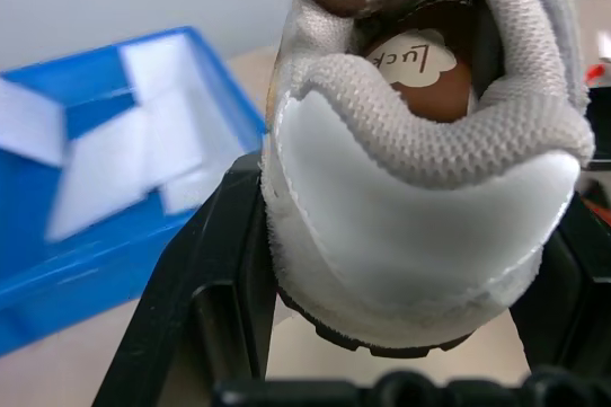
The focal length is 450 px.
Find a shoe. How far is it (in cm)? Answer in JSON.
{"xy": [412, 210], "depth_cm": 5.6}
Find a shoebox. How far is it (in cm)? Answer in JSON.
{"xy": [112, 139], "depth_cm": 41.2}
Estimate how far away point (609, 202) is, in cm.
26.3
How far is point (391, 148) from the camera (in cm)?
5.5
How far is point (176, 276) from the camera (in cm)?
6.2
